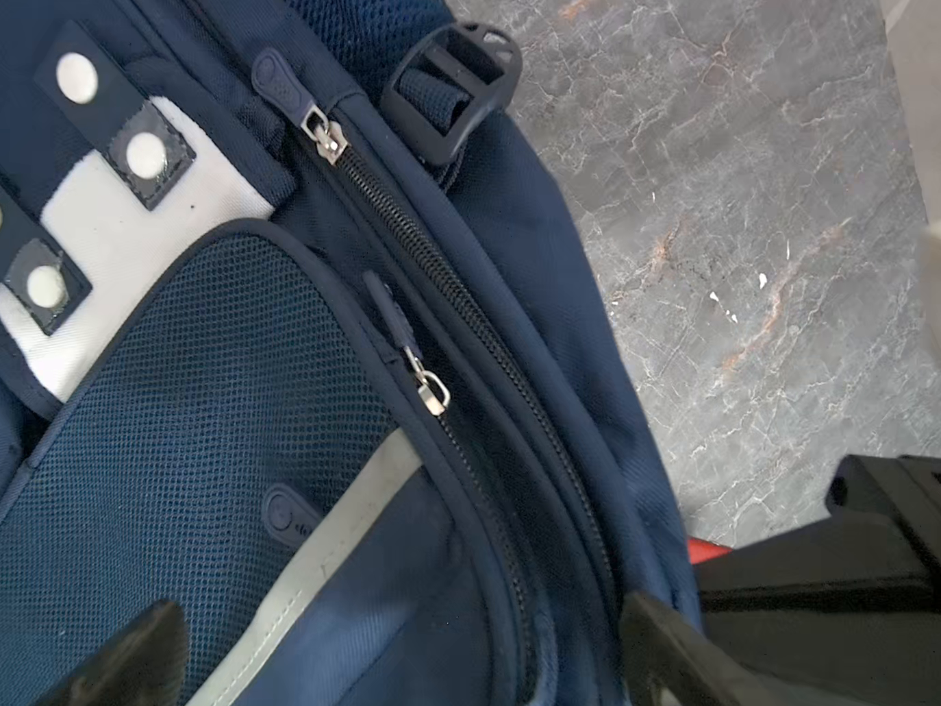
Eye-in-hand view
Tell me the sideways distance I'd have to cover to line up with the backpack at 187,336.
6.9 centimeters left
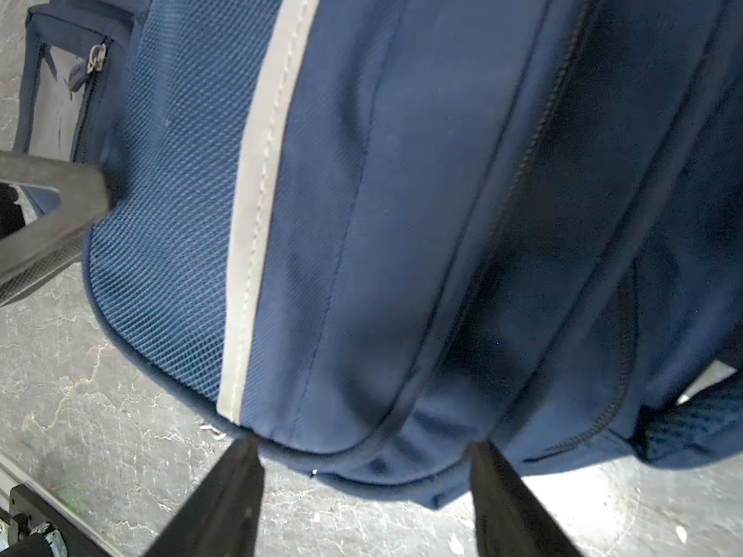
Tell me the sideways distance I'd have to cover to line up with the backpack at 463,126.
1.8 centimeters right
